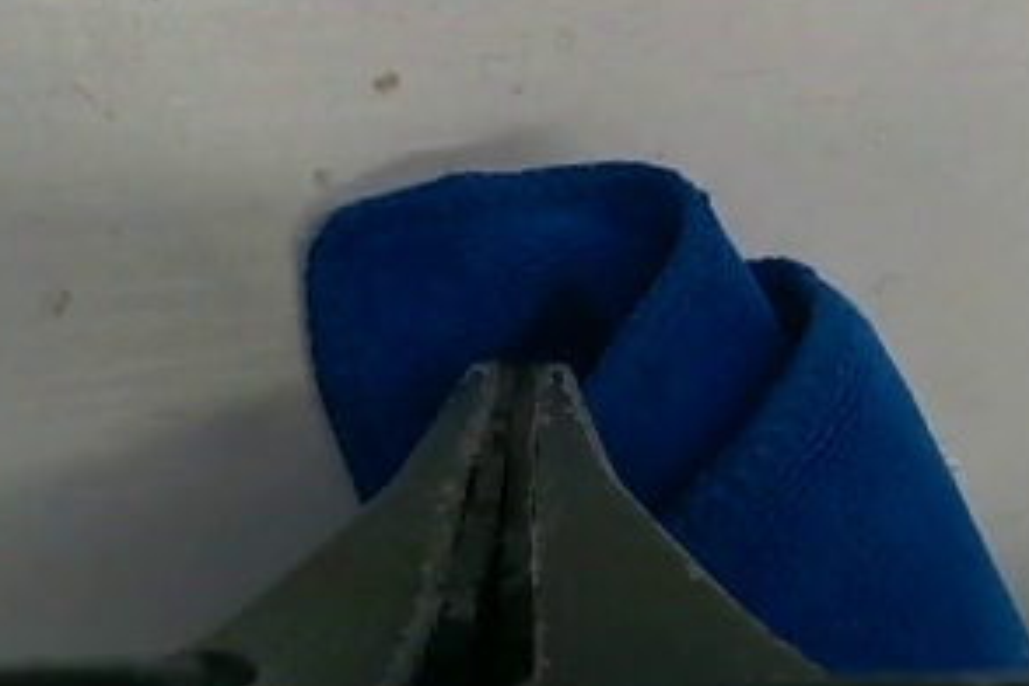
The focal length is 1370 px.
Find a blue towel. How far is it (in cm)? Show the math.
Location: (761, 421)
Opposite edges: (310, 256), (960, 499)
Apparent size = √((960 − 310)² + (499 − 256)²) = 694 px
Actual size ≈ 8.9 cm
Distance from the camera = focal length × actual size / apparent size = 1370 × 8.9 / 694 = 17.6 cm
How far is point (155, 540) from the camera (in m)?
0.171
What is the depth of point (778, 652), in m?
0.075
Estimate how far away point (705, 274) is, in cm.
16.5
